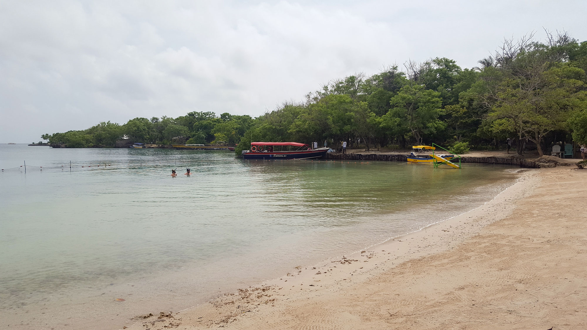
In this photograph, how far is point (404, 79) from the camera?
187 feet

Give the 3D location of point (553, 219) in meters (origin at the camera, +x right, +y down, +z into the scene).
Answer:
(7.13, 1.49, 9.76)

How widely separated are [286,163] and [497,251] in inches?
1752

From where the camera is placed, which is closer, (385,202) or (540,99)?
(385,202)

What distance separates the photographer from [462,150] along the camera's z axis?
45.6m

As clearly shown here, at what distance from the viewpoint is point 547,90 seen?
33562 mm

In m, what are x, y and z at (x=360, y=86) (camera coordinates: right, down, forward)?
(12.40, -14.49, 65.94)

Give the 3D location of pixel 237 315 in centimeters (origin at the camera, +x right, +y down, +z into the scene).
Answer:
(-81, 219, 517)

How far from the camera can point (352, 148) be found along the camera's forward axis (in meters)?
66.9

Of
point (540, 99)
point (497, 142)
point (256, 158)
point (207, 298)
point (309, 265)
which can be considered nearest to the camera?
point (207, 298)

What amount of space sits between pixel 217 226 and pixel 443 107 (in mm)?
51671

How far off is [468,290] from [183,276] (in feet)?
17.8

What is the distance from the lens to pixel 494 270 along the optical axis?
20.0 feet

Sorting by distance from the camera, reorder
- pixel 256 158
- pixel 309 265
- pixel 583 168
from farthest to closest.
pixel 256 158, pixel 583 168, pixel 309 265

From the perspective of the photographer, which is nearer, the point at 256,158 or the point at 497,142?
the point at 497,142

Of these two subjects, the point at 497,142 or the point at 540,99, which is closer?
the point at 540,99

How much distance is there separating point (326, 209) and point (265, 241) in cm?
563

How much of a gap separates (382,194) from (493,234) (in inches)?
402

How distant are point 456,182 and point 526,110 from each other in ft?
50.0

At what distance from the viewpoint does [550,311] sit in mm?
4270

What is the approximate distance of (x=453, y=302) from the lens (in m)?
4.89

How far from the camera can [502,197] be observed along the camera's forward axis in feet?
51.6

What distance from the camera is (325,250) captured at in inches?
353
